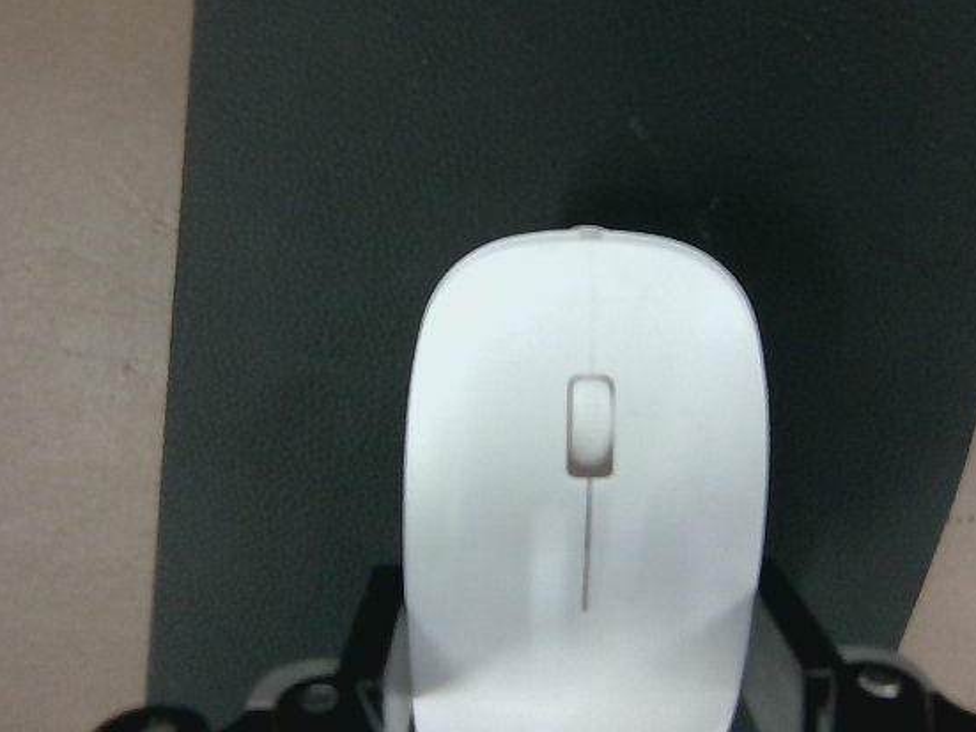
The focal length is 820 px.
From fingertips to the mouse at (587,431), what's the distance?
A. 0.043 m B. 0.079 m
A. 0.043 m
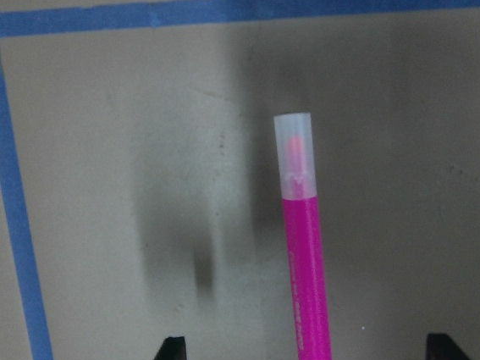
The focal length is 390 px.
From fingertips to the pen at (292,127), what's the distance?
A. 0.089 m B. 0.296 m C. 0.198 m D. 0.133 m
A. 0.089 m
